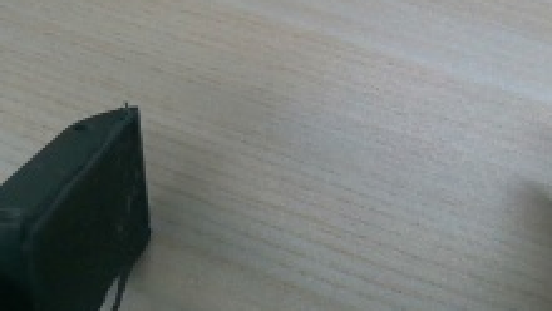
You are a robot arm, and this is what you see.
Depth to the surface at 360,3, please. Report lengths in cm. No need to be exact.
About 13 centimeters from the camera.

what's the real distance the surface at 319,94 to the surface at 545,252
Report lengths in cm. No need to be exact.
approx 5 centimeters

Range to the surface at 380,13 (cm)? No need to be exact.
It's about 13 centimeters away.

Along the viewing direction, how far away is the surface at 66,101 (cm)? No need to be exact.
It's about 12 centimeters away.

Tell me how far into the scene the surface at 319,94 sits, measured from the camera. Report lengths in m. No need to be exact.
Looks like 0.12 meters.

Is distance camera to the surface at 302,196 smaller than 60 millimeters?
no

